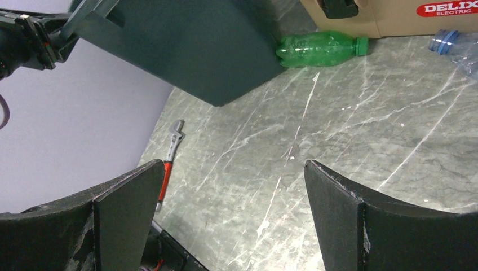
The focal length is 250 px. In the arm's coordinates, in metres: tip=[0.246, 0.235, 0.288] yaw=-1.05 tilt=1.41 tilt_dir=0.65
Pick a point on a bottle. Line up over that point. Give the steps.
Bottle: at (319, 49)
Spot straight below the gripper: (361, 222)
Offset right in the image ≈ 0.005 m, after correcting for the viewing angle (in raw pixels, the point is left of the landing spot)
Offset up in the image ≈ 0.288 m
Image right, in the arm's axes = (cos(yaw), sin(yaw)) = (cos(-1.05), sin(-1.05)) = (0.498, -0.867)
Image up, in the arm's axes = (-sin(yaw), cos(yaw)) = (0.867, 0.498)
Move = offset right × image right + offset up × image up = 0.005 × (0.498, -0.867) + 0.288 × (0.867, 0.498) = (0.252, 0.139) m
Goal = tip + move = (0.246, 0.235) + (0.252, 0.139) = (0.498, 0.374) m
Distance to move = √(0.252² + 0.139²) = 0.288 m
Lined up before the move (within 0.02 m)? 0.288 ≥ 0.02, so no
